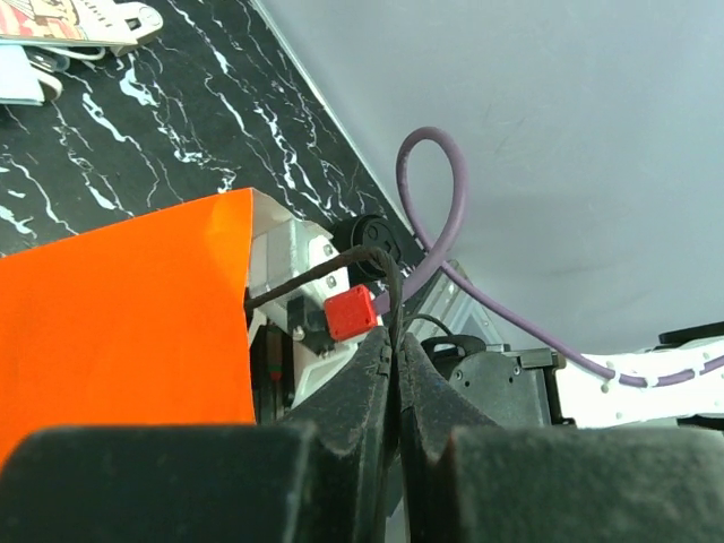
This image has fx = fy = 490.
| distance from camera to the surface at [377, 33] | 65.7 cm |
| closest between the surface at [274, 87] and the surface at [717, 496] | the surface at [717, 496] |
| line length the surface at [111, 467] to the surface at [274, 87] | 68.0 cm |
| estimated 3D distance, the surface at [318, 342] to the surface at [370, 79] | 57.8 cm |
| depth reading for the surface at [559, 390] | 32.1 cm |
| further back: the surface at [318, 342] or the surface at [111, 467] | the surface at [318, 342] |
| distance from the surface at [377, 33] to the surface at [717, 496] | 71.2 cm |
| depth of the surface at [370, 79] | 70.4 cm |
